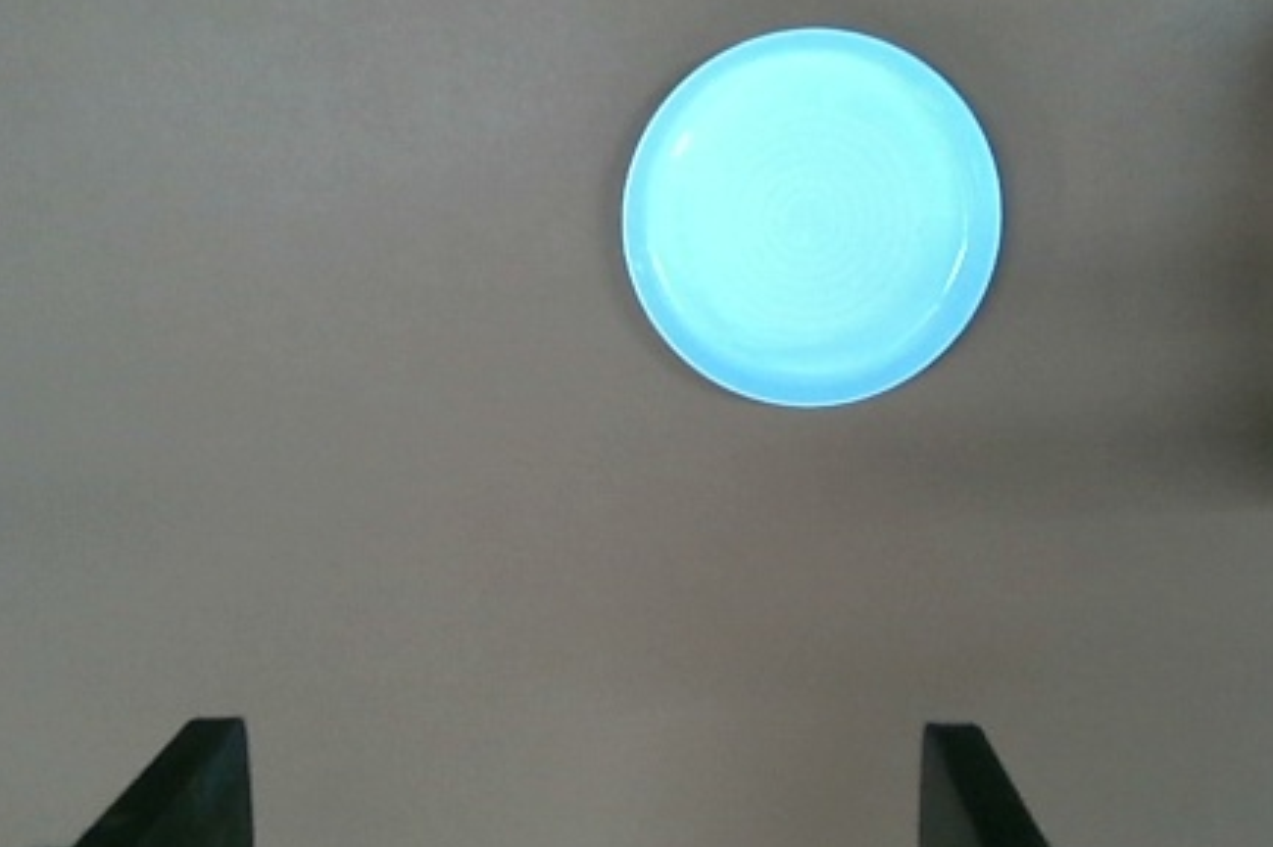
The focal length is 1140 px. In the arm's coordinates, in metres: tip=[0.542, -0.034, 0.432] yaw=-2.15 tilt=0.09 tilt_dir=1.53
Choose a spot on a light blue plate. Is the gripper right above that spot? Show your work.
Light blue plate: pixel (812, 219)
Going straight down, the gripper lands at: (698, 369)
Error right in the image: about 0.058 m
Error up in the image: about 0.074 m
Image right, in the arm's axes = (cos(yaw), sin(yaw)) = (cos(-2.15), sin(-2.15)) = (-0.547, -0.837)
Image up, in the arm's axes = (-sin(yaw), cos(yaw)) = (0.837, -0.547)
Move = error right * image right + error up * image up = 0.058 * (-0.547, -0.837) + 0.074 * (0.837, -0.547) = (0.030, -0.089) m
Target = tip + move = (0.542, -0.034) + (0.030, -0.089) = (0.572, -0.123) m
Distance to move = sqrt(0.030^2 + (-0.089)^2) = 0.094 m
Lined up (within 0.02 m)? 0.094 >= 0.02, so no
